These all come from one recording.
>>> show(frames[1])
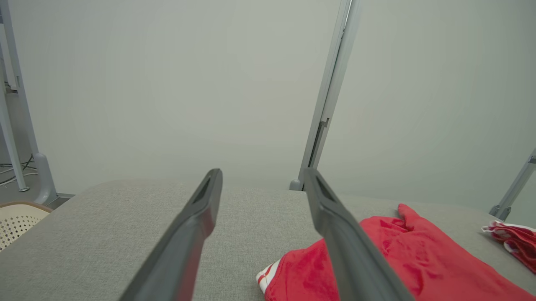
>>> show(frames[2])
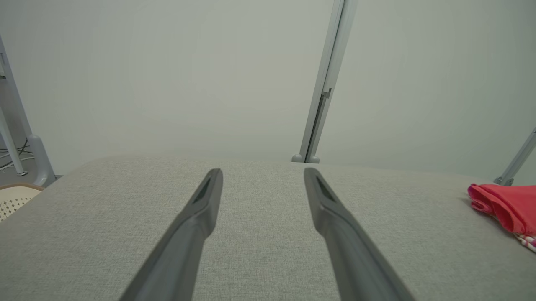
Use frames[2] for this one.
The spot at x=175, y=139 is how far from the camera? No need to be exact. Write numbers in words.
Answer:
twenty-nine inches
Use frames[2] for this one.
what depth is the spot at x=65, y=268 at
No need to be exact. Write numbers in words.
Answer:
eight inches
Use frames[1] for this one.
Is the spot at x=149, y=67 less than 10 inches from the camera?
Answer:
no
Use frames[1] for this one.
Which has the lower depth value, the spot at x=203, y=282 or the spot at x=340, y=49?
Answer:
the spot at x=203, y=282
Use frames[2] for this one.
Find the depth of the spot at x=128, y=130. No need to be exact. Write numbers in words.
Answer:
twenty-eight inches
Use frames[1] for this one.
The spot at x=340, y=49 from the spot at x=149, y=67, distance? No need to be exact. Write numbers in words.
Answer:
twenty-four inches
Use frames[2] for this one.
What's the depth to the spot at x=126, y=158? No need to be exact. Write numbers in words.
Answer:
sixteen inches
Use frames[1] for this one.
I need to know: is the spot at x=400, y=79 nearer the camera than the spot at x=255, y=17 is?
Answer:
no
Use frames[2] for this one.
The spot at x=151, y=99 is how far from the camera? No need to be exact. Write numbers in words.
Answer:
twenty-seven inches
